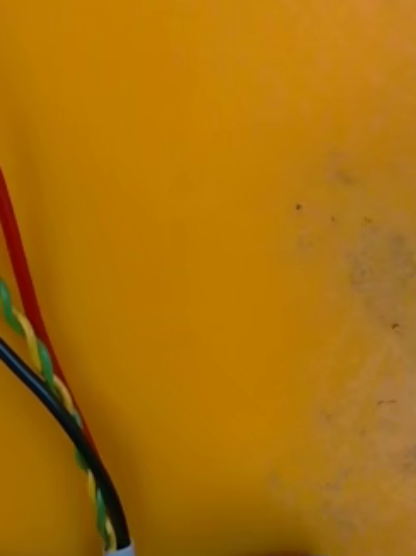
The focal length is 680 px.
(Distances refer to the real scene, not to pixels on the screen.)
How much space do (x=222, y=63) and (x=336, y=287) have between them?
0.033 metres

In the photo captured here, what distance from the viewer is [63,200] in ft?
0.272

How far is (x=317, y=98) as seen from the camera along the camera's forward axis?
0.274 ft

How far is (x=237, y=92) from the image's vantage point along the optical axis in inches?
3.23

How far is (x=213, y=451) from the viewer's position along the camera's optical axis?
98mm

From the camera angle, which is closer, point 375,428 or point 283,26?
point 283,26

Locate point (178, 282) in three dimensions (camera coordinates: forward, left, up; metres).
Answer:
(0.089, 0.004, -0.001)

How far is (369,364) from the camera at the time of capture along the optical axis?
0.097m

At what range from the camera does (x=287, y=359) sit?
3.73 inches

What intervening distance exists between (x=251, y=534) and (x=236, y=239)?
0.046m

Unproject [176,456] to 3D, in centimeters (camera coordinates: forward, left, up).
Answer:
(9.7, 0.5, -2.5)

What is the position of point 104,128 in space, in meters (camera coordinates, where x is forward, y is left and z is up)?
(0.081, 0.013, 0.018)

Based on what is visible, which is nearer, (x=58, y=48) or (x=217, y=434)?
(x=58, y=48)

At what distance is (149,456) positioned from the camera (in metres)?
0.097

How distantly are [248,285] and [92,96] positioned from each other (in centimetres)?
3.2

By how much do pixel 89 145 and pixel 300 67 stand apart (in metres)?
0.027

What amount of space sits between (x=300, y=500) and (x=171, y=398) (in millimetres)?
26

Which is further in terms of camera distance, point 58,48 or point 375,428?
point 375,428

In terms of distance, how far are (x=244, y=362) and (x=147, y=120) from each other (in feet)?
0.116

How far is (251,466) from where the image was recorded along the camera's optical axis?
0.327ft

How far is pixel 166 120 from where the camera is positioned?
0.082m
